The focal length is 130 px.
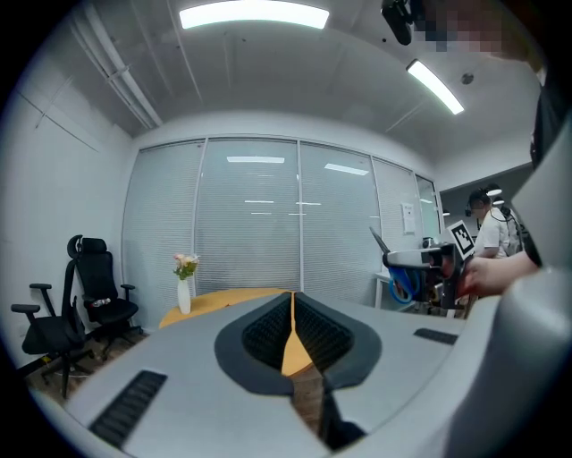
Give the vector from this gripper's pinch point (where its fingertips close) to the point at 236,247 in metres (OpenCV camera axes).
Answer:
(-0.511, 0.136, 1.159)

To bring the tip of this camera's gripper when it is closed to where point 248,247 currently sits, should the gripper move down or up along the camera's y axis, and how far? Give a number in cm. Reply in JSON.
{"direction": "down", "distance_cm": 13.6}

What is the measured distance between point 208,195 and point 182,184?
0.353 meters

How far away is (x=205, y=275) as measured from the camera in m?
1.190

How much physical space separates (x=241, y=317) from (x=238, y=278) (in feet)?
4.386

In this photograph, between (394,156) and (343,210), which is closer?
(343,210)

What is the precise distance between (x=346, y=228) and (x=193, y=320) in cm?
158.8

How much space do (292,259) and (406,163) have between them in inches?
102.89

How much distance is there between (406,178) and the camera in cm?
177.7

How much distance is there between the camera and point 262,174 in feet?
4.516

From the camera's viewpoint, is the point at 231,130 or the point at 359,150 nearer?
the point at 231,130

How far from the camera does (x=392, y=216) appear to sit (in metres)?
1.622

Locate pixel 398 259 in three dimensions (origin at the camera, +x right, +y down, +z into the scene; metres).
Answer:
(0.176, 0.051, 0.177)

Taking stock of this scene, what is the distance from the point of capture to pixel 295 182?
1.425 m

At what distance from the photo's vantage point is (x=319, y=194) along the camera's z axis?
1455 millimetres

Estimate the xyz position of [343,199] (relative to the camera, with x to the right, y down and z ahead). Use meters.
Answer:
(0.657, -0.342, 1.502)

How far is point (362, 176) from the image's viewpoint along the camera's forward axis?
5.210ft

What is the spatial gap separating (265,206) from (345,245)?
976mm

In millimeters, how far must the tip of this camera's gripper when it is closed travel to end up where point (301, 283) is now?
1330

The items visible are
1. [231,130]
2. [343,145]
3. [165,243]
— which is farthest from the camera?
[343,145]

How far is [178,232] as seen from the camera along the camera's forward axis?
1.168 meters

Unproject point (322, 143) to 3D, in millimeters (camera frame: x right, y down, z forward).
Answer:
(434, -1066, 1512)

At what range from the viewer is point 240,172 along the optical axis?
134.3cm

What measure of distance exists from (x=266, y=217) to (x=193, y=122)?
5.355ft

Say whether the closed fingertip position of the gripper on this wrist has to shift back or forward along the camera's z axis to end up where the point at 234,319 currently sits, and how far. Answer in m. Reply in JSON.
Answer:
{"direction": "back", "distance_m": 0.044}

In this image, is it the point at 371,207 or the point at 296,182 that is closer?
the point at 296,182

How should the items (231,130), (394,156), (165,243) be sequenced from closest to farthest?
(165,243) < (231,130) < (394,156)
